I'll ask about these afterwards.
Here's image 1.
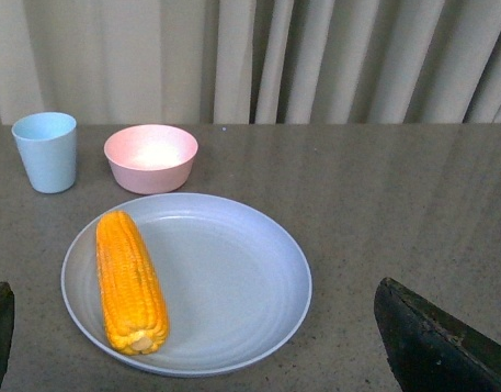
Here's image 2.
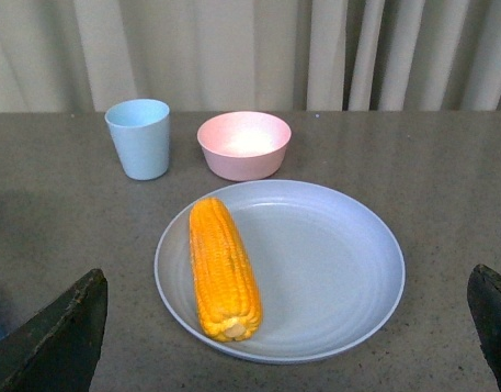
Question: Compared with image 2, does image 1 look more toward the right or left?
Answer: Right.

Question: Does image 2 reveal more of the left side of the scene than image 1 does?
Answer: Yes.

